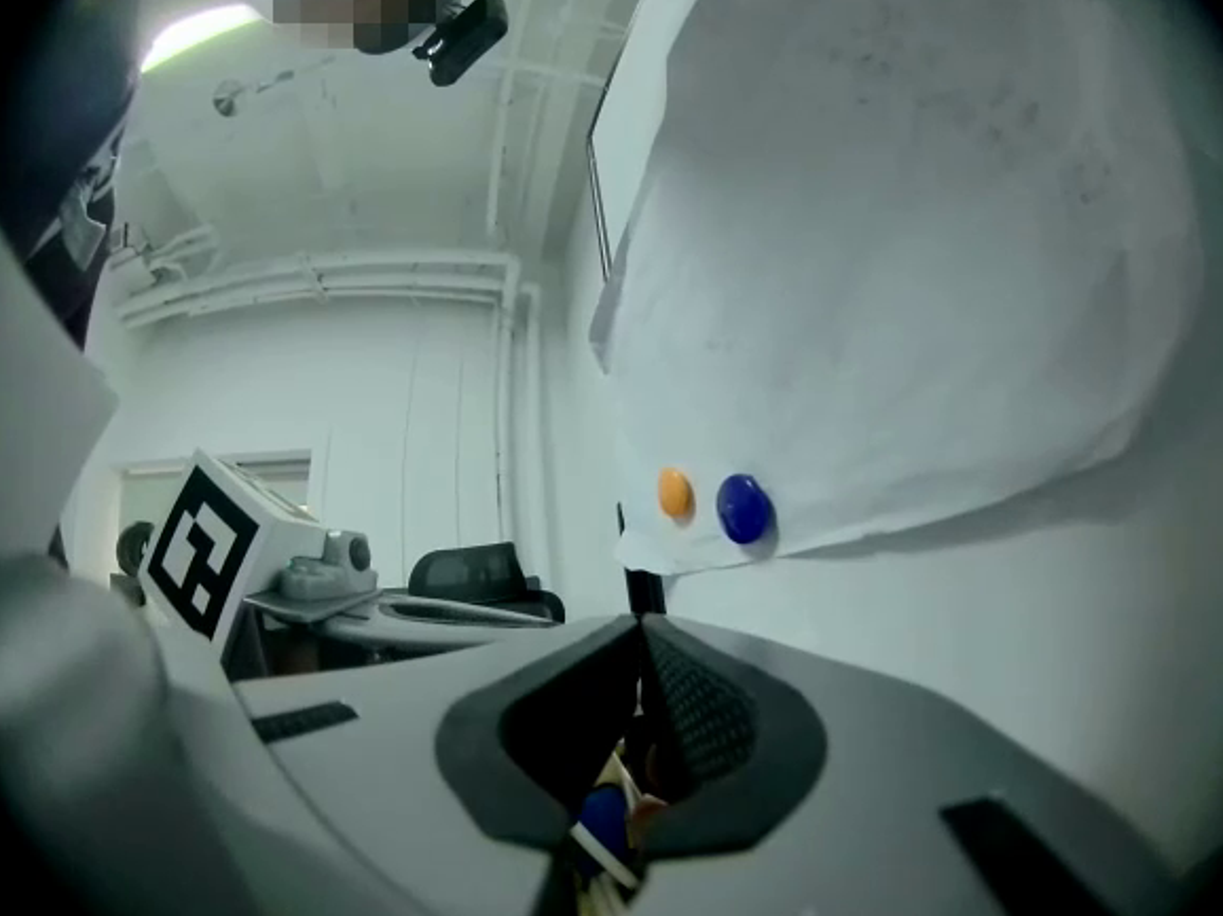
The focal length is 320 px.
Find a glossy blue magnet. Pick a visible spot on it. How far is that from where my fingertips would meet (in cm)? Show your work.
Where the fingertips would meet: pixel (617, 605), depth ≈ 10.7 cm
Glossy blue magnet: pixel (743, 506), depth ≈ 12.0 cm
Forward = object depth − fingertip depth = 12.0 − 10.7 = 1.3 cm
Right of the fingertips ≈ 4.8 cm
Down from the fingertips ≈ -3.3 cm
Total distance = √(forward² + right² + down²) = √(1.3² + 4.8² + (-3.3)²) = 6.0 cm
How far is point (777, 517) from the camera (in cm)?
11.1
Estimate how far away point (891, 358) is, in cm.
6.3
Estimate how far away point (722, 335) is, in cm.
12.6
